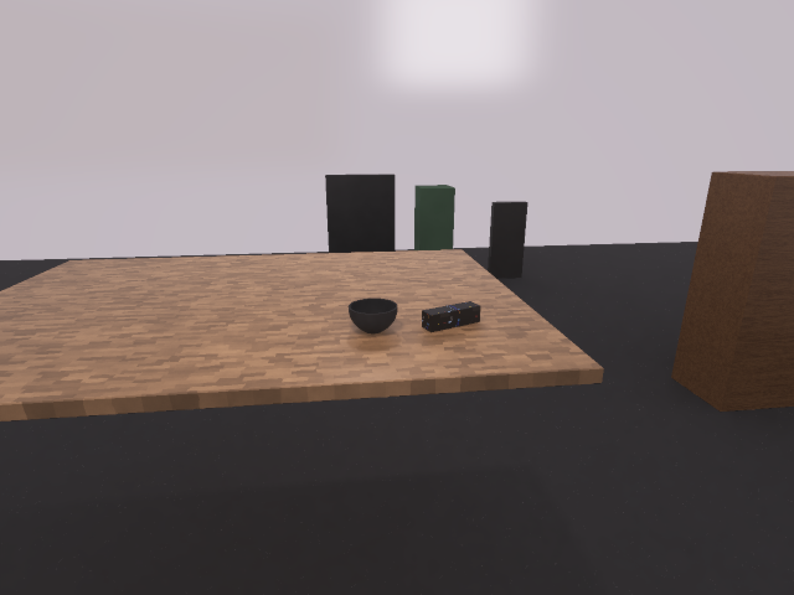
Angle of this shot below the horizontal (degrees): 18 degrees
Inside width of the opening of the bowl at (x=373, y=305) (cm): 8.9 centimetres
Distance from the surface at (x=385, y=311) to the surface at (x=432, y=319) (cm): 10.3 centimetres
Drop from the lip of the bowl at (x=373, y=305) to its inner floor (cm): 4.9 centimetres
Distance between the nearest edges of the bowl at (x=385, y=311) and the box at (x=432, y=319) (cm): 5.0 centimetres
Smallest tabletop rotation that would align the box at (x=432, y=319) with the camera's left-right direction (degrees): 29 degrees
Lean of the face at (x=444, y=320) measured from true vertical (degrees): 1 degree
